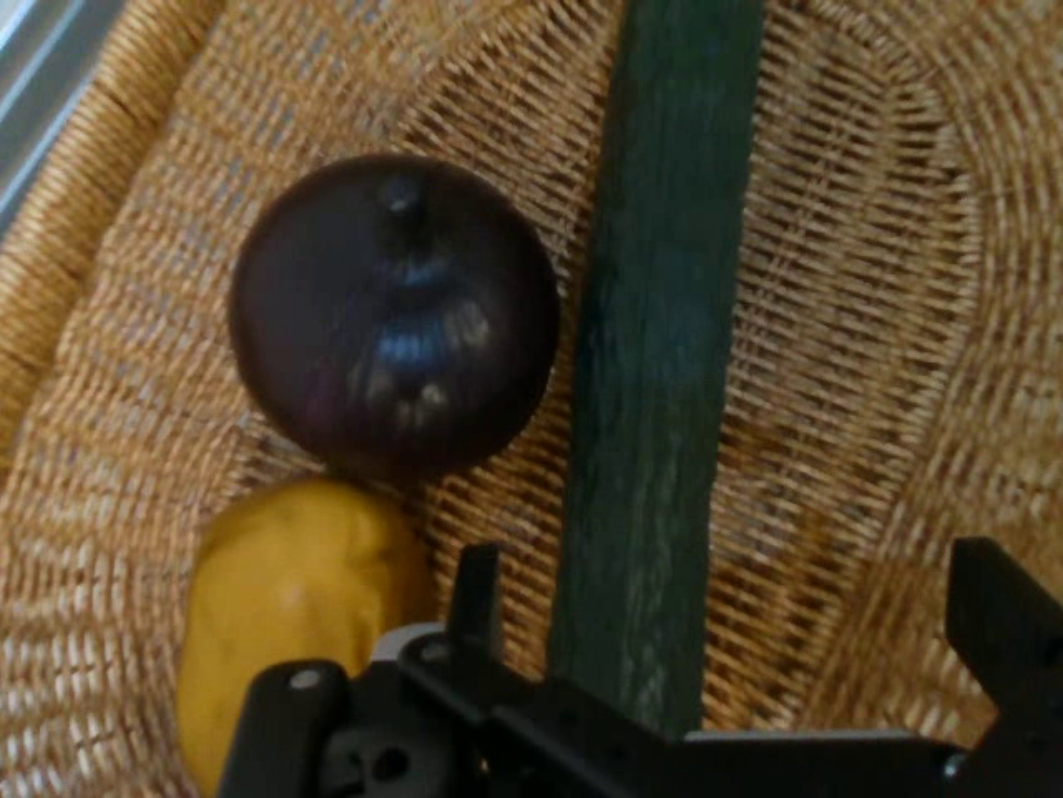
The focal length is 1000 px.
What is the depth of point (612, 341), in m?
0.239
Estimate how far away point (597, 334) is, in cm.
24.3
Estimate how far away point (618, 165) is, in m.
0.254
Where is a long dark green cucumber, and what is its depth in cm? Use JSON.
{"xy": [656, 351], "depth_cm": 23.5}
